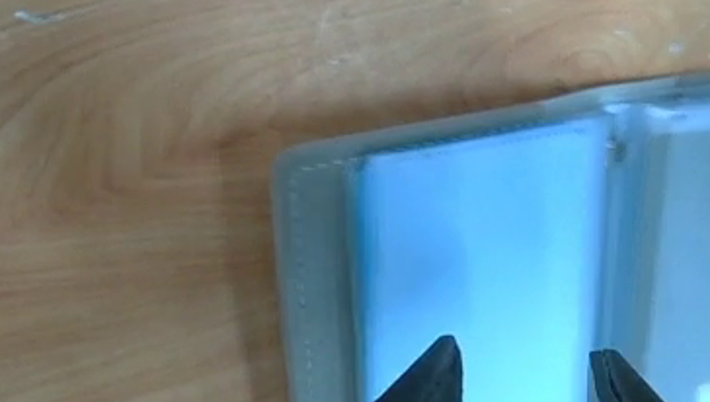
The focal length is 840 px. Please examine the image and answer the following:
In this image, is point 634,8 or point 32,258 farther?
point 634,8

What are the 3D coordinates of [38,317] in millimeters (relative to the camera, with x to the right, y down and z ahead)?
(-54, 21, 160)

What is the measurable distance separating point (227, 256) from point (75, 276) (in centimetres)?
2.6

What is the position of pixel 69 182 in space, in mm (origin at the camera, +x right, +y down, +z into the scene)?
(-47, -3, 155)

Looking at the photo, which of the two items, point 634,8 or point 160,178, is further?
point 634,8

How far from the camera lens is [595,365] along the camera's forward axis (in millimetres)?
127

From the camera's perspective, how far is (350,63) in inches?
6.49

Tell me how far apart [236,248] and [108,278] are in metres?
0.02

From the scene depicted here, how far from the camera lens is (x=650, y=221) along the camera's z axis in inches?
7.37

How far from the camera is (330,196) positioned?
166mm

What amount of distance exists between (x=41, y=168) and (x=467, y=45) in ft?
0.26

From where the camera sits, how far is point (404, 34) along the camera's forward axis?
0.546ft

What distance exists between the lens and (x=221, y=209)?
165 mm

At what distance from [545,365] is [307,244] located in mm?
64

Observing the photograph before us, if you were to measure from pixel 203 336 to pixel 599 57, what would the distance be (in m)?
0.10

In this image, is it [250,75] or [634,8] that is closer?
[250,75]

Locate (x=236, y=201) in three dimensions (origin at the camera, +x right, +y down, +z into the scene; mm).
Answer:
(-21, 0, 166)

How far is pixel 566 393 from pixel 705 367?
0.135 ft

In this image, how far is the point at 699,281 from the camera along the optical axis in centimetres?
19.6

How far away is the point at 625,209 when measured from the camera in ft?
0.61

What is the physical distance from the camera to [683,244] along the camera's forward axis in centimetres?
19.1
